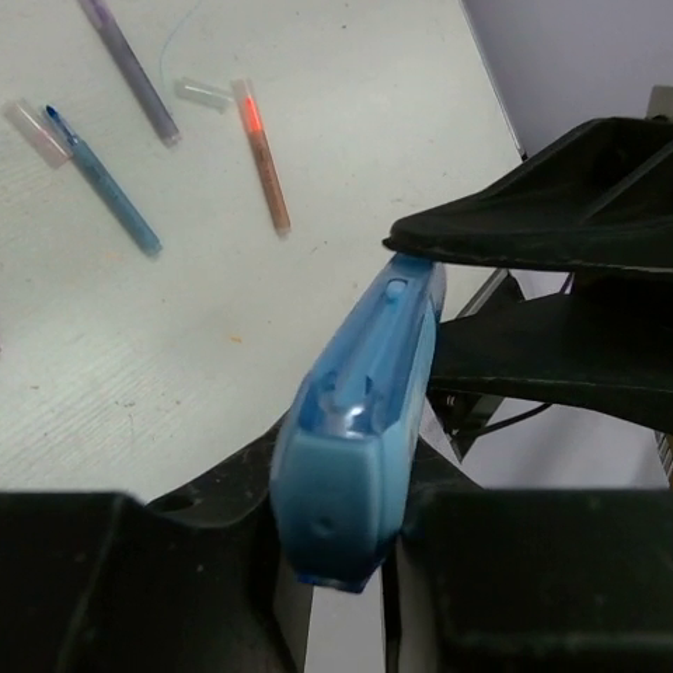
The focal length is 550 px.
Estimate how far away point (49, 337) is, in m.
0.333
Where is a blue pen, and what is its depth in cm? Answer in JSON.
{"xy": [91, 167], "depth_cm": 34.3}
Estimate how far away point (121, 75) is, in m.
0.363
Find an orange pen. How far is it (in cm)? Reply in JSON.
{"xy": [241, 87], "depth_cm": 42.4}
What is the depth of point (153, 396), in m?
0.376
